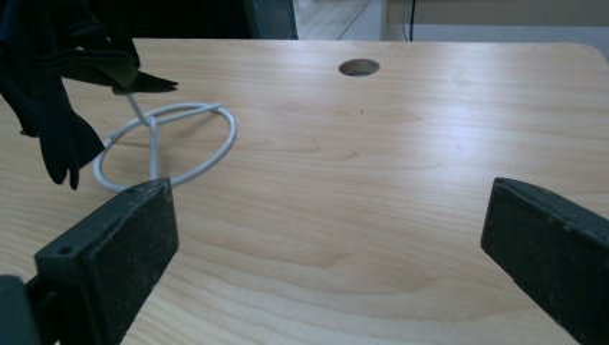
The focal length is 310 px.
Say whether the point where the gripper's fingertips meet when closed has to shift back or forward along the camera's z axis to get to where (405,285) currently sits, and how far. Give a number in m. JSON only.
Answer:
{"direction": "forward", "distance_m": 0.062}

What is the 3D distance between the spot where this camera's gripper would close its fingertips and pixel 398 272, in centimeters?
9.7

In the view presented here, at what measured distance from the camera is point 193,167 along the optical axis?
0.274m

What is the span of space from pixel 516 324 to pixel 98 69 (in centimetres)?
28.1

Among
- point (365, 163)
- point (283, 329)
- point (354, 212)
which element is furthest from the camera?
point (365, 163)

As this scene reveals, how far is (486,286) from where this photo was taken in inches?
6.60

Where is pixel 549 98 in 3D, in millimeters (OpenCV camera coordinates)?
(226, -68, 285)

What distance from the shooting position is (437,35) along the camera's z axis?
1.931 m

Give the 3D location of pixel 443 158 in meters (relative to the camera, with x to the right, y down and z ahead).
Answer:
(0.109, -0.010, 0.244)

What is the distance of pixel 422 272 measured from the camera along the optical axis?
0.583 ft

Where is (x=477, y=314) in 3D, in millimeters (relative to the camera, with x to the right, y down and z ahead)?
(89, 73, 158)

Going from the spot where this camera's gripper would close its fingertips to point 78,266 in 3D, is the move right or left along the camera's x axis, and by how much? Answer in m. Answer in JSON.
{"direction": "left", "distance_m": 0.049}

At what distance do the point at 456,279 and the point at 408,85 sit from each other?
22.3cm

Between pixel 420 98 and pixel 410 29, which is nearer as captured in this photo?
pixel 420 98

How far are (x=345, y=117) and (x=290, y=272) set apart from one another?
0.169 metres

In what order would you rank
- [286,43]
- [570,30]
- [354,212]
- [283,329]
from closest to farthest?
1. [283,329]
2. [354,212]
3. [286,43]
4. [570,30]

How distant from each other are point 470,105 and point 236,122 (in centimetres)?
22.8

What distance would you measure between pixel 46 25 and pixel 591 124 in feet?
1.290

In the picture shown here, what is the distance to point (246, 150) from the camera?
283 millimetres

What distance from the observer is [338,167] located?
0.252 metres

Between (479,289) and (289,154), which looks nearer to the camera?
(479,289)

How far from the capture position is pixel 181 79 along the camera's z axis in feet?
1.366

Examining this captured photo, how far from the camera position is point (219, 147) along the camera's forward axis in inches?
11.44

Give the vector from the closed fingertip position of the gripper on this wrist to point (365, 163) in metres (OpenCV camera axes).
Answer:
(0.041, -0.014, 0.139)

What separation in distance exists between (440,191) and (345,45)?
0.291 meters

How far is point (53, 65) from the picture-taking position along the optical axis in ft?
0.601

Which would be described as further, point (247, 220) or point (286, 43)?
point (286, 43)
